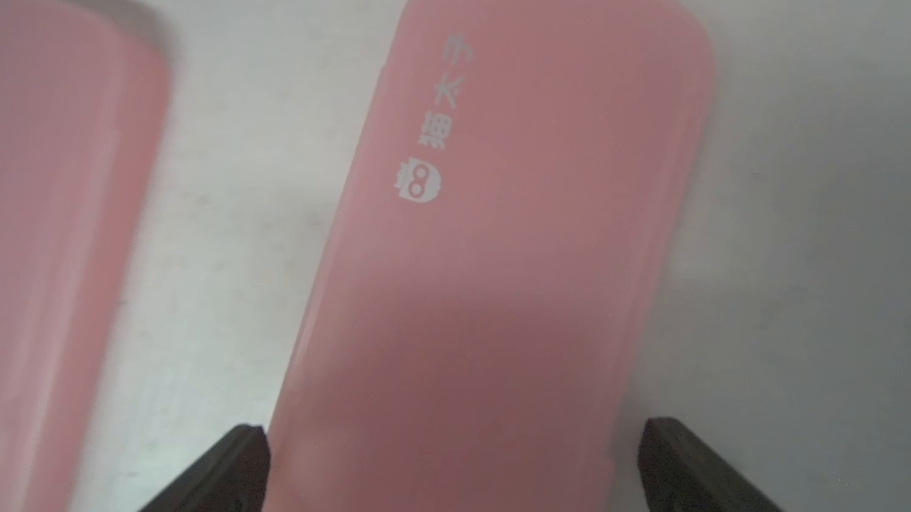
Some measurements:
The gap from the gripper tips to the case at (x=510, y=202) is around 5.4cm.
